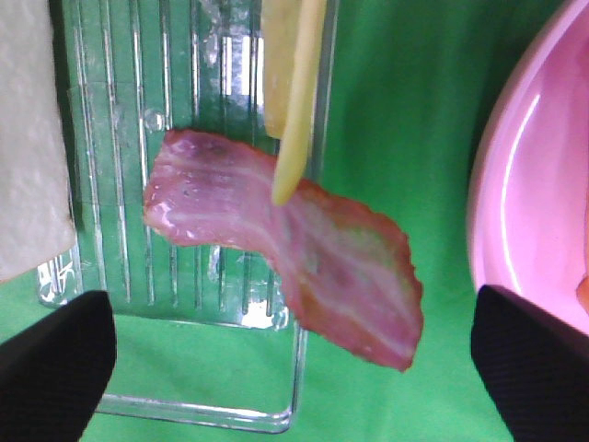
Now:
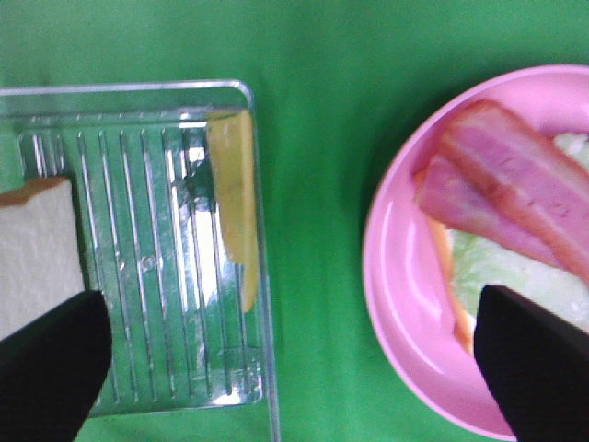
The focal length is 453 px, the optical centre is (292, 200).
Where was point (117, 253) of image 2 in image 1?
[112, 98]
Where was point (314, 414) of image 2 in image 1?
[353, 359]
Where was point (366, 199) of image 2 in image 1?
[497, 67]
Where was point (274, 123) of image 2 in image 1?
out of view
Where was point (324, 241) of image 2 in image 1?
[414, 126]
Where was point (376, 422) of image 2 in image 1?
[435, 383]
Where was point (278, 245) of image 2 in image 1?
[344, 122]
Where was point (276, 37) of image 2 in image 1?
out of view
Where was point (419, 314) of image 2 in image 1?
[535, 256]
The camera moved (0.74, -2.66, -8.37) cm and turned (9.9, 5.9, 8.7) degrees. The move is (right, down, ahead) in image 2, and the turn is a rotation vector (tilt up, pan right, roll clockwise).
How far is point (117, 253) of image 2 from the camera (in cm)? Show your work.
Match in image 1: (112, 98)
Lens distortion: small
With the camera's turn undone = (112, 98) rotated by (-9.9, -5.9, -8.7) degrees = (52, 207)
Parallax in x = 52 − 117 = -65 px
Pixels from centre = 52 − 292 = -240 px
Depth = (focal length × move right − pixels from centre × move ahead) / parallax = (453 × 0.74 − (-240) × (-8.37)) / (-65) = (335.22 − 2008.8) / (-65) = -1673.58 / (-65) = 25.7 cm
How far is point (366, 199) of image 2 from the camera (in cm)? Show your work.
Match in image 1: (497, 67)
Lens distortion: small
With the camera's turn undone = (497, 67) rotated by (-9.9, -5.9, -8.7) degrees = (422, 128)
Parallax in y = 128 − 199 = -71 px
Pixels from centre = 128 − 200 = -72 px
Depth = (focal length × move down − pixels from centre × move ahead) / parallax = (453 × (-2.66) − (-72) × (-8.37)) / (-71) = (-1204.98 − 602.64) / (-71) = -1807.62 / (-71) = 25.5 cm
